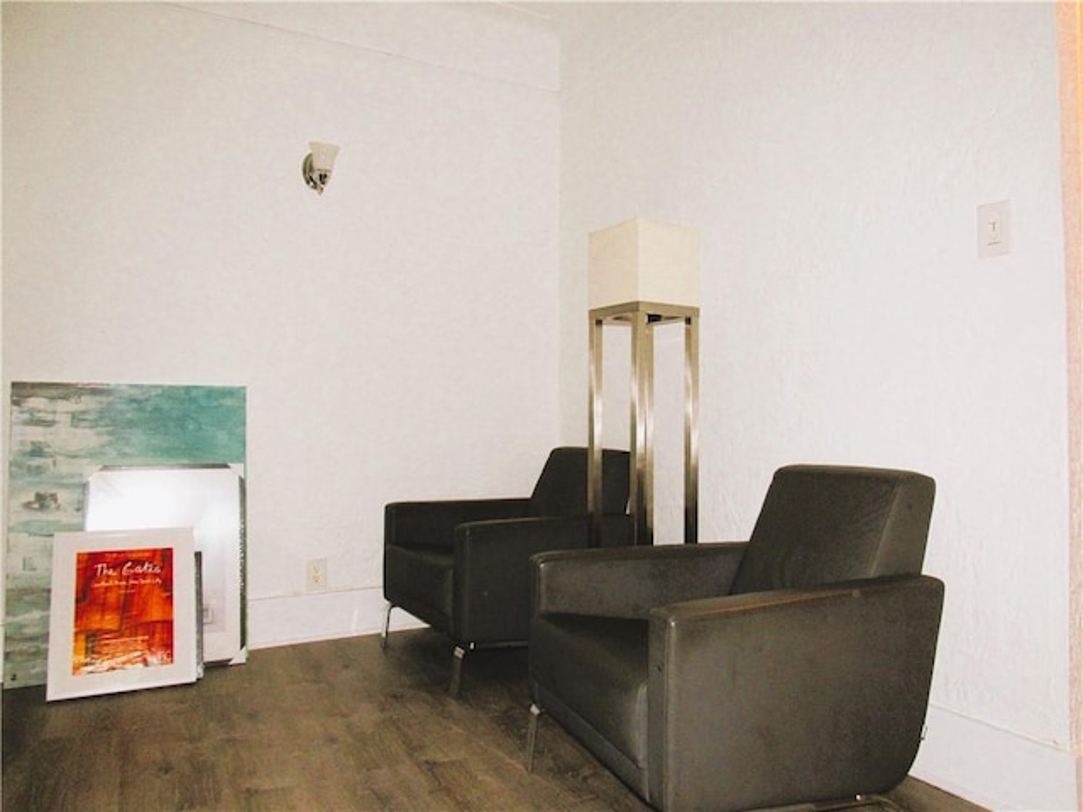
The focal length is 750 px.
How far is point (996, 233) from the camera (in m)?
1.899
